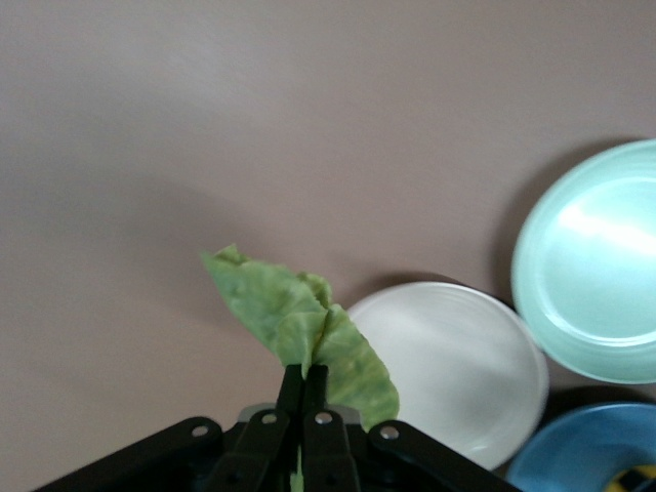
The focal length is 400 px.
the lettuce at (x=300, y=331) distance to camera (cm): 15.3
Euclidean the lettuce at (x=300, y=331)–the beige plate at (x=451, y=364) (cm): 25.0
distance camera to the beige plate at (x=451, y=364) (cm): 36.0
Euclidean distance pixel (x=501, y=16) to pixel (x=321, y=23) (cm): 14.1
pixel (x=217, y=362) z distance from camera (cm): 39.4
